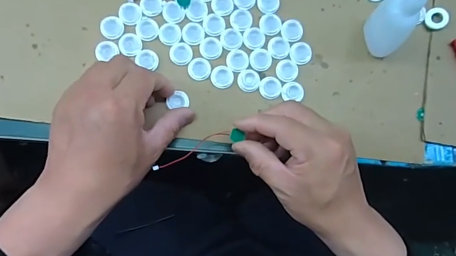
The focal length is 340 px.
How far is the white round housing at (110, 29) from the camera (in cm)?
34.4
